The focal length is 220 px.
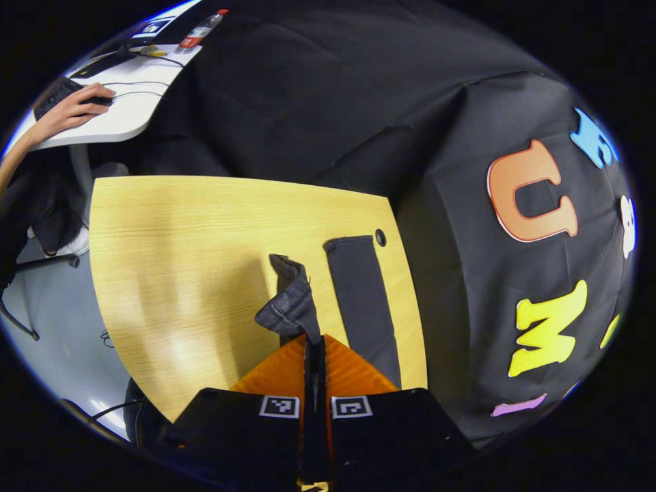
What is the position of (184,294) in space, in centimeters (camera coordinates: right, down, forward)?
(-17.9, 6.9, 22.4)

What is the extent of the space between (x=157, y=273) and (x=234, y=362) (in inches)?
6.52

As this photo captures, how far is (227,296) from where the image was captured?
266 mm

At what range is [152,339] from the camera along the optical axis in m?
0.173

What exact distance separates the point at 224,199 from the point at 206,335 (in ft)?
0.744

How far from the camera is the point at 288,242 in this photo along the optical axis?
0.369 metres

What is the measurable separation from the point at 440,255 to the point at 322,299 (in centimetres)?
37.3

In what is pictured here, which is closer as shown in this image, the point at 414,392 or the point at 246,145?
the point at 414,392

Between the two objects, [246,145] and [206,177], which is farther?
[246,145]

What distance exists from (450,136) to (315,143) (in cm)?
45.6

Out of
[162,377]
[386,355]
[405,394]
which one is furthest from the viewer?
[386,355]

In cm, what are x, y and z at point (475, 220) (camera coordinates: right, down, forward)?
(38.1, -7.6, 47.0)

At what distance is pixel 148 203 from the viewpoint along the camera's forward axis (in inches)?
8.52

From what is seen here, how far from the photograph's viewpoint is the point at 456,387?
495 mm

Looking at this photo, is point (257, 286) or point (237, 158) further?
point (237, 158)

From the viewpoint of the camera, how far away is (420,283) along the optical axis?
24.08 inches

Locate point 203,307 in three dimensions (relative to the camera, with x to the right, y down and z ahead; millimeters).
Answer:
(-159, 89, 237)

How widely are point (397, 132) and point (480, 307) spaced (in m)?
0.624

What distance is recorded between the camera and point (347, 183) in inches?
30.24

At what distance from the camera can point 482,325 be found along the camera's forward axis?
0.465 meters

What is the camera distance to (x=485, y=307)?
46.0 cm

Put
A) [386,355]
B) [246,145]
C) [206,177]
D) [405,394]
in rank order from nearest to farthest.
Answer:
[405,394] → [206,177] → [386,355] → [246,145]

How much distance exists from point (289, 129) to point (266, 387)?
31.41 inches
